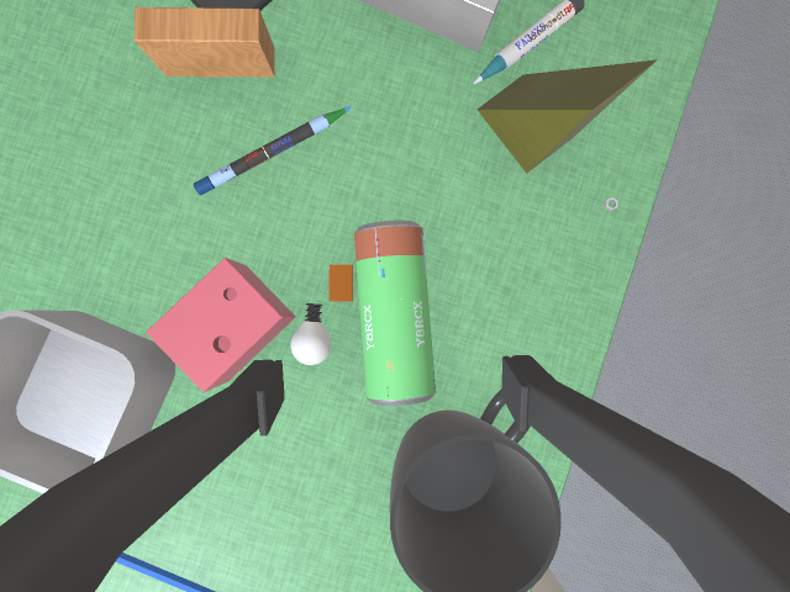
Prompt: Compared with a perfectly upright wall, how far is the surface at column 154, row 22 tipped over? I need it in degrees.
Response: about 90 deg

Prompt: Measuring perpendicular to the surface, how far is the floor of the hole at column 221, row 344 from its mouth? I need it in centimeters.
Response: about 1.1 cm

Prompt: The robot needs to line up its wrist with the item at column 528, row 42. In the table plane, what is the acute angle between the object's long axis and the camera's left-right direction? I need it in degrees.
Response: about 39 deg

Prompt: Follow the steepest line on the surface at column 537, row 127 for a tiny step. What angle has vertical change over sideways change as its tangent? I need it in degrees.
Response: about 90 deg

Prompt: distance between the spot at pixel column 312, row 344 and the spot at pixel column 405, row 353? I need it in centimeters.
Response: about 7.2 cm

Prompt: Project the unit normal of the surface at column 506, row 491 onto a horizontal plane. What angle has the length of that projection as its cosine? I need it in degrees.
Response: about 6 deg

